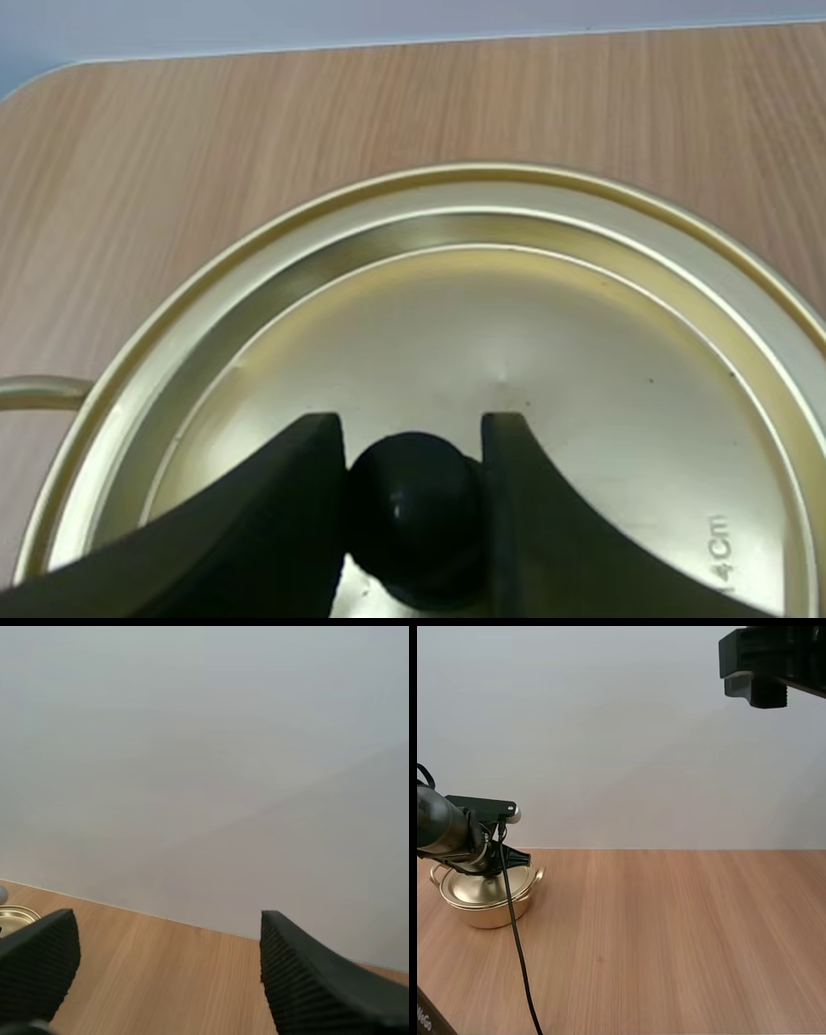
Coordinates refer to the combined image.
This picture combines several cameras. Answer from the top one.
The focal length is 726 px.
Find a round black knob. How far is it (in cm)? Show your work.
Position in the image: (418, 518)
Edge pixels: (415, 433), (415, 609)
Span in pixels = 609 - 433 = 176 px
Actual span ≈ 2.8 cm
Distance from the camera = focal length * actual span / span in pixels = 726 * 2.8 / 176 = 11.5 cm
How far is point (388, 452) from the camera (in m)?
0.12
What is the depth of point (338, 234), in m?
0.15
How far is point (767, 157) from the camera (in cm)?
22.6
